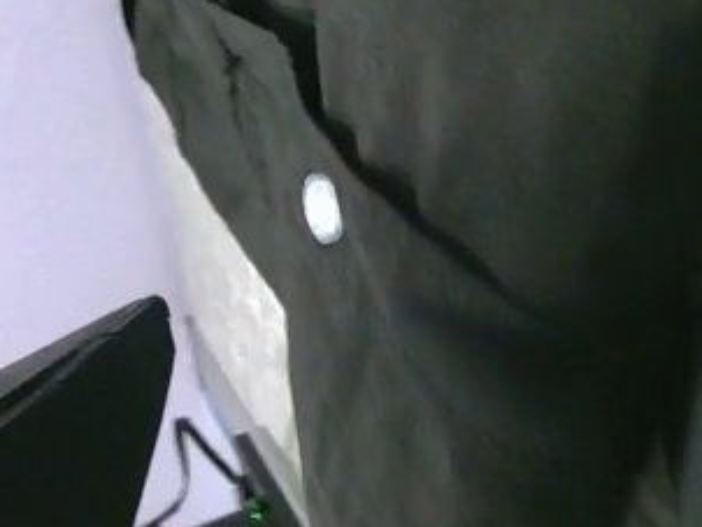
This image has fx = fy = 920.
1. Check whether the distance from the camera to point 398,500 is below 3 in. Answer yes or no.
no
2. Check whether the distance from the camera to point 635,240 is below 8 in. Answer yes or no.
yes
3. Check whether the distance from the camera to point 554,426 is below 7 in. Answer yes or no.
yes
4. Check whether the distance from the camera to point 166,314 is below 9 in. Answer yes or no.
yes
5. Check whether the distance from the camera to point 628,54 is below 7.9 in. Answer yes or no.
yes
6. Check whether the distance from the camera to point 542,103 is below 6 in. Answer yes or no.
yes
